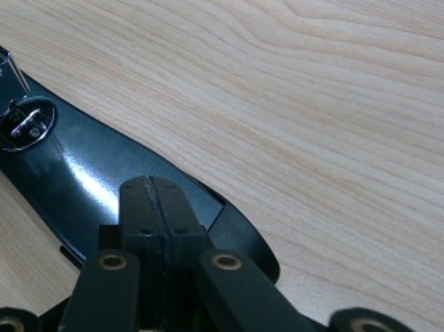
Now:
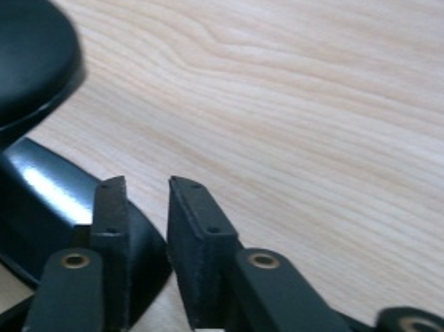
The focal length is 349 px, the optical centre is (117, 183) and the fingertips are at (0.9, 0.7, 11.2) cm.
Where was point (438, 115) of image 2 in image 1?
out of view
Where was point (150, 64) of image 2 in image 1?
[217, 41]
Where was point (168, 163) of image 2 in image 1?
[244, 157]
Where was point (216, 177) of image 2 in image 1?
[302, 176]
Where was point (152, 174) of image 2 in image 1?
[226, 169]
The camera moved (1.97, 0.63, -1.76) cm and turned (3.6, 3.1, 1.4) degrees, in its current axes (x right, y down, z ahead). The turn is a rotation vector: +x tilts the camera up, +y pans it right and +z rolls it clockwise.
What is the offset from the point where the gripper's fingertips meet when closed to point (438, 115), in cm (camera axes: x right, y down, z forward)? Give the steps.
Same point in image 1: out of view, so can't triangulate
Depth by eye ≈ 15.1 cm
Right of the camera = (x − centre x) × depth ÷ focal length = (438 − 117) × 15.1 ÷ 349 = 13.9 cm
Down from the camera = (y − centre y) × depth ÷ focal length = (115 − 183) × 15.1 ÷ 349 = -2.9 cm
Offset = (right, down, depth) − fingertips = (13.9, -2.9, 15.1) − (0.9, 0.7, 11.2) = (13.0, -3.6, 3.9) cm
Would the fingertips close on that exact spot? no
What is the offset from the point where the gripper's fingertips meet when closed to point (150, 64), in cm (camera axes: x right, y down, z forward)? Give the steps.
Same point in image 1: (217, 41)
Lens distortion: small
Without the rotation = (217, 41) rotated by (-3.6, -3.1, -1.4) degrees = (192, 66)
Disparity in x = 192 − 150 = 42 px
Pixels from centre = 192 − 117 = 75 px
Depth = (focal length × move right − pixels from centre × move ahead) ÷ disparity = (349 × 1.97 − 75 × (-1.76)) ÷ 42 = (687.53 − (-132)) ÷ 42 = 819.53 ÷ 42 = 19.5 cm
Right of the camera = (x − centre x) × depth ÷ focal length = (150 − 117) × 19.5 ÷ 349 = 1.8 cm
Down from the camera = (y − centre y) × depth ÷ focal length = (64 − 183) × 19.5 ÷ 349 = -6.6 cm
Offset = (right, down, depth) − fingertips = (1.8, -6.6, 19.5) − (0.9, 0.7, 11.2) = (0.9, -7.3, 8.3) cm
Would the fingertips close on that exact spot? no
